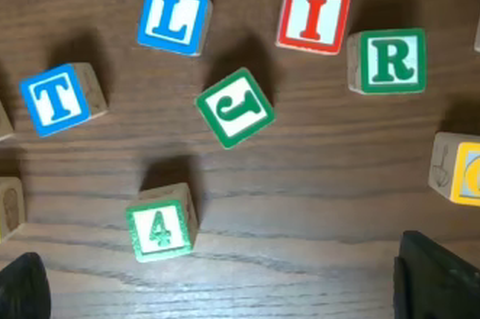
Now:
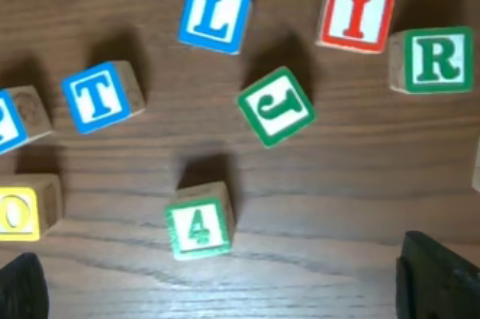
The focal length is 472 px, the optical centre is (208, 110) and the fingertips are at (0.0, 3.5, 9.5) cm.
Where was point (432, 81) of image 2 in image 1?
[387, 82]
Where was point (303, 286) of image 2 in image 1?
[267, 285]
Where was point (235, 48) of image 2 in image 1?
[194, 50]
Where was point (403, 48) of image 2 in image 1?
[359, 49]
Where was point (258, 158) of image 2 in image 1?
[221, 159]
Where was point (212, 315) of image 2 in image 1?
[177, 316]
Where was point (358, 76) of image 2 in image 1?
[317, 77]
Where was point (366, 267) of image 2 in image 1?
[329, 265]
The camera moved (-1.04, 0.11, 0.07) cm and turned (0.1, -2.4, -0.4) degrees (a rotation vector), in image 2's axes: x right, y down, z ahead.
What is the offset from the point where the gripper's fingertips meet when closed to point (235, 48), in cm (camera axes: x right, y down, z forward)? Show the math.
Same point in image 1: (194, 50)
Lens distortion: small
With the camera's turn undone = (194, 50) rotated by (-0.1, 2.4, 0.4) degrees = (214, 51)
Parallax in x = 214 - 235 = -21 px
Pixels from centre = 214 - 208 = 6 px
Depth = (focal length × move right - pixels from centre × move ahead) / parallax = (472 × (-1.04) - 6 × 0.07) / (-21) = (-490.88 - 0.42) / (-21) = -491.3 / (-21) = 23.4 cm
Right of the camera = (x - centre x) × depth / focal length = (235 - 208) × 23.4 / 472 = 1.3 cm
Down from the camera = (y - centre y) × depth / focal length = (48 - 110) × 23.4 / 472 = -3.1 cm
From the fingertips = (right, down, depth) - fingertips = (1.3, -3.1, 23.4) - (0.0, 3.5, 9.5) = (1.3, -6.6, 13.9) cm
If I closed now, would that point be between the fingertips? no
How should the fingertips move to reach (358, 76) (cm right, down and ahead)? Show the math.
Same point in image 1: (317, 77)
Lens distortion: small
With the camera's turn undone = (317, 77) rotated by (-0.1, 2.4, 0.4) degrees = (338, 78)
Parallax in x = 338 - 358 = -20 px
Pixels from centre = 338 - 208 = 130 px
Depth = (focal length × move right - pixels from centre × move ahead) / parallax = (472 × (-1.04) - 130 × 0.07) / (-20) = (-490.88 - 9.1) / (-20) = -499.98 / (-20) = 25.0 cm
Right of the camera = (x - centre x) × depth / focal length = (358 - 208) × 25.0 / 472 = 7.9 cm
Down from the camera = (y - centre y) × depth / focal length = (76 - 110) × 25.0 / 472 = -1.8 cm
From the fingertips = (right, down, depth) - fingertips = (7.9, -1.8, 25.0) - (0.0, 3.5, 9.5) = (7.9, -5.3, 15.5) cm
If I closed now, would that point be between the fingertips? no
